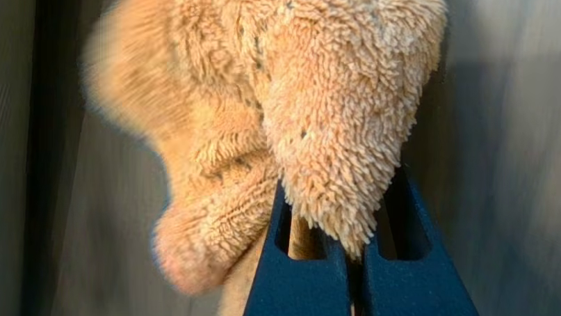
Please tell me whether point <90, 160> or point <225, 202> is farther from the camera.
Comparing point <90, 160> with point <225, 202>, the object at greater depth is point <90, 160>.

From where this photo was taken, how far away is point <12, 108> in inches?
Along the camera's viewing axis, point <12, 108> is 9.0 in out.

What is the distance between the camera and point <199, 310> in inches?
In this image, the depth of point <199, 310> is roughly 8.4 in.

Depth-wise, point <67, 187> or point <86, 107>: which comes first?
In the comparison between point <67, 187> and point <86, 107>, the closer to the camera is point <86, 107>.

